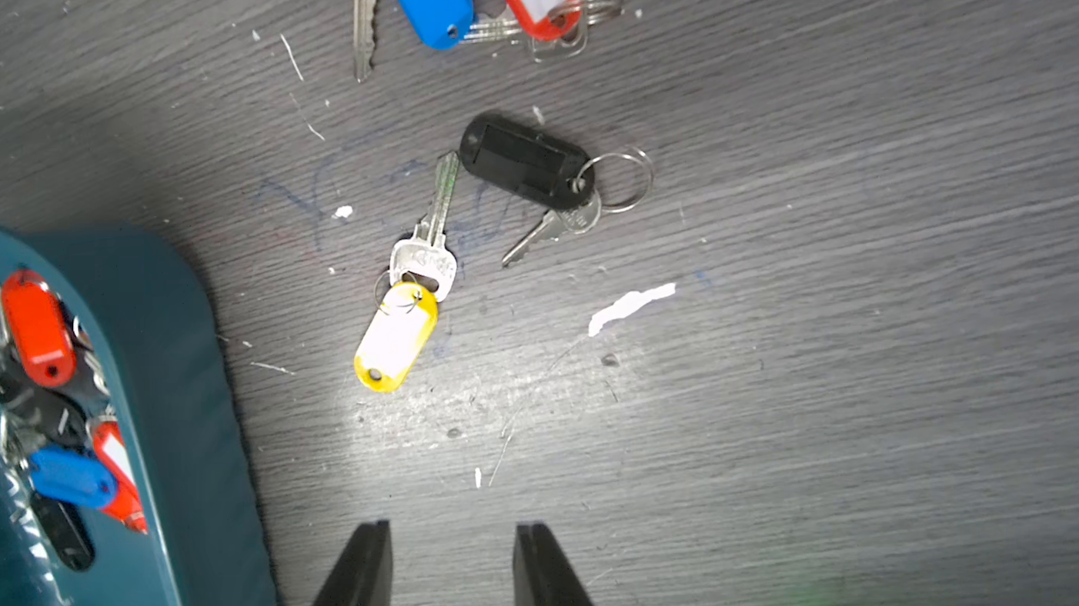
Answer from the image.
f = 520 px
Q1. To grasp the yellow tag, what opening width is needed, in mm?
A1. About 22 mm.

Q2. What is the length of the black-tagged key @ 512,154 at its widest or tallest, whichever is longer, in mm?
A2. Maybe 48 mm.

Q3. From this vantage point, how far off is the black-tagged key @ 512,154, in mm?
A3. 180 mm from the camera.

